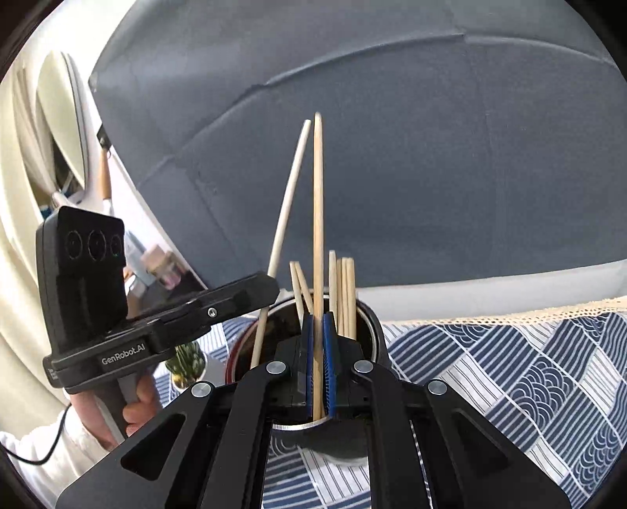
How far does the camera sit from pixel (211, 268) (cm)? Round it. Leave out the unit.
49
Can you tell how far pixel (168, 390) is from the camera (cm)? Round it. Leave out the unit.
35
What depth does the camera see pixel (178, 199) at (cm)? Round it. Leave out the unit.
37
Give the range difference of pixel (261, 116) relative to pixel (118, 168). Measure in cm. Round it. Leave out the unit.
-14
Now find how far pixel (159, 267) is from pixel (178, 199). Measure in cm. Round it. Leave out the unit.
19
